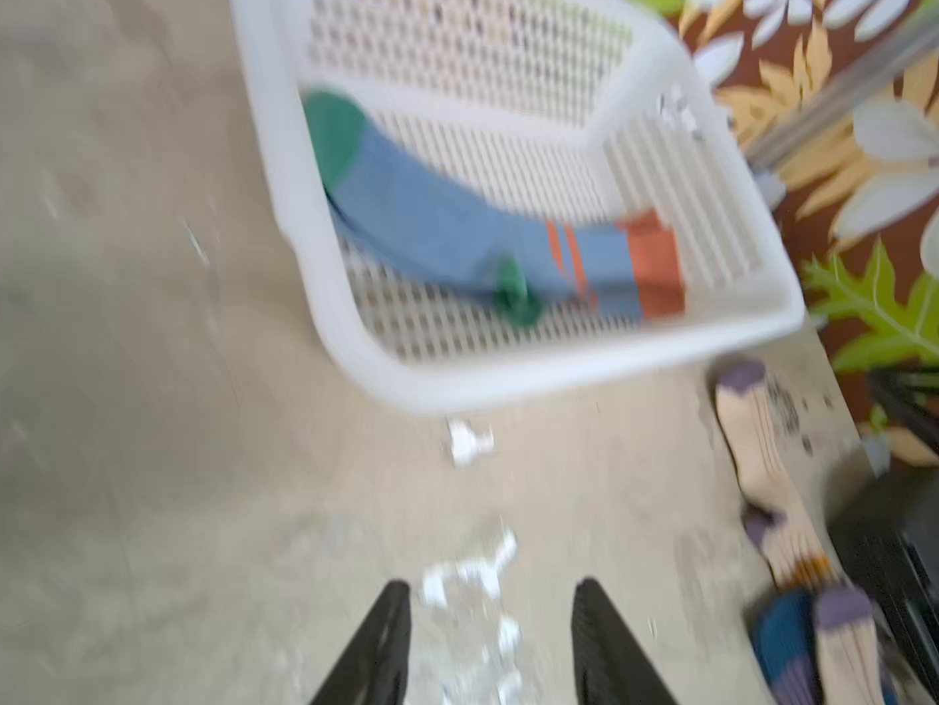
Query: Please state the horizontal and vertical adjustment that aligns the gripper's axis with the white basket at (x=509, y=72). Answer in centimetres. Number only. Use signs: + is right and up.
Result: [0.9, 11.3]
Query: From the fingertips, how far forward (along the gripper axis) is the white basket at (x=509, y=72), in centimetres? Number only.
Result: 33.6
